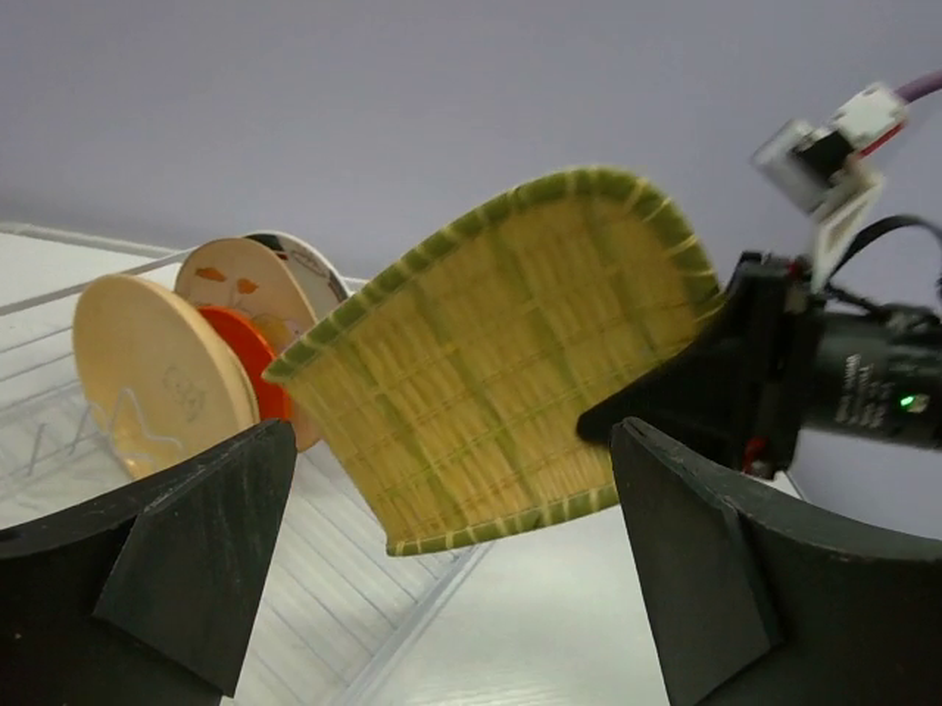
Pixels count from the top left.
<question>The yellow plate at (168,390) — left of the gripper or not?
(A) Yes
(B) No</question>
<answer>(A)</answer>
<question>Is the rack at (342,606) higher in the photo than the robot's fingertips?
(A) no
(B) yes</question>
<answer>(A)</answer>
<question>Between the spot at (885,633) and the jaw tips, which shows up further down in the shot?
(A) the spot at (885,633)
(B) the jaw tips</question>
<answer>(A)</answer>
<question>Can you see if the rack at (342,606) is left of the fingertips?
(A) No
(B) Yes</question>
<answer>(B)</answer>
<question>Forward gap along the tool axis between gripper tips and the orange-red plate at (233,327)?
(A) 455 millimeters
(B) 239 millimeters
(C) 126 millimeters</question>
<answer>(B)</answer>
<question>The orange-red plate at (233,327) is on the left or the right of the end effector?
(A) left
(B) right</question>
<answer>(A)</answer>
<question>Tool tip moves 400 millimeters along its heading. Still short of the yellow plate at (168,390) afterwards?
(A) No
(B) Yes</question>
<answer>(A)</answer>
